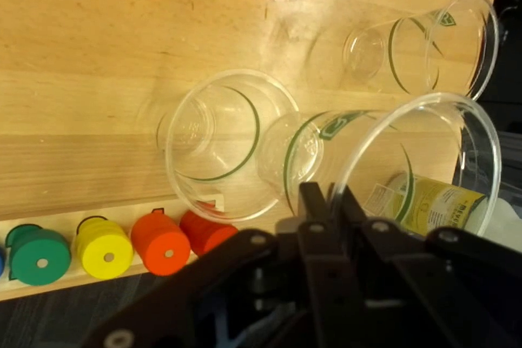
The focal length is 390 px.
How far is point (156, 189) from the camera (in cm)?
33.6
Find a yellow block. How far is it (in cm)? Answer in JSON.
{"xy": [104, 251], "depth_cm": 28.3}
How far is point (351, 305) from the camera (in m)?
0.088
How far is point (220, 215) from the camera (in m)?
0.355
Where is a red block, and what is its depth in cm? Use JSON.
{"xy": [204, 232], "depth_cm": 31.0}
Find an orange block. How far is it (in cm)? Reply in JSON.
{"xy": [162, 246], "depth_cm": 29.4}
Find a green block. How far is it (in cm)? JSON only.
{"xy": [40, 257], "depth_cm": 27.1}
